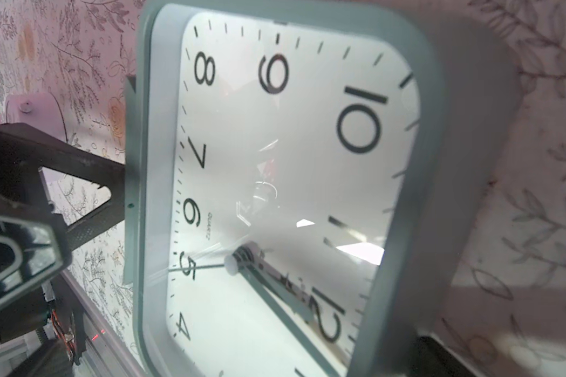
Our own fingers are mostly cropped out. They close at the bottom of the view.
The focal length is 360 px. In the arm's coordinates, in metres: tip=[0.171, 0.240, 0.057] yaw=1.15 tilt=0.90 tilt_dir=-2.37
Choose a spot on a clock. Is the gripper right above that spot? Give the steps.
Clock: pixel (288, 197)
Spot straight below the gripper: (299, 326)
Gap right in the picture ≈ -0.007 m
Gap up in the picture ≈ 0.035 m
Picture right, in the arm's axes = (cos(yaw), sin(yaw)) = (cos(1.15), sin(1.15)) = (0.408, 0.913)
Picture up, in the arm's axes = (-sin(yaw), cos(yaw)) = (-0.913, 0.408)
Move = gap right × picture right + gap up × picture up = -0.007 × (0.408, 0.913) + 0.035 × (-0.913, 0.408) = (-0.035, 0.008) m
New position = tip + move = (0.171, 0.240) + (-0.035, 0.008) = (0.136, 0.248) m
Length of the move = √((-0.035)² + 0.008²) = 0.036 m
Lined up (within 0.02 m)? 0.036 ≥ 0.02, so no
